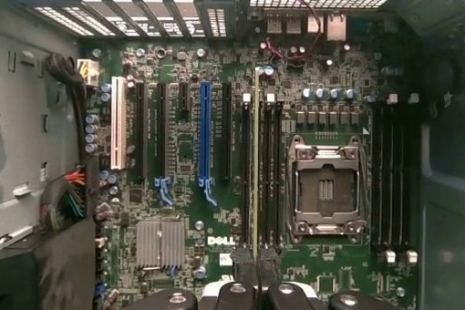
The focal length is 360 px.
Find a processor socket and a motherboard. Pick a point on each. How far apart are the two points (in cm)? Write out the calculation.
Processor socket: pixel (325, 200), depth ≈ 34.4 cm
Motherboard: pixel (231, 145), depth ≈ 34.4 cm
Offset across the image ≈ 10.5 cm
Depth offset = 34.4 − 34.4 = 0.0 cm
Total distance = √(offset across the image² + depth offset²) = √(10.5² + 0.0²) = 10.5 cm
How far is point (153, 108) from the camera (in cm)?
34.6
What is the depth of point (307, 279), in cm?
34.6
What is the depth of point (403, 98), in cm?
34.0
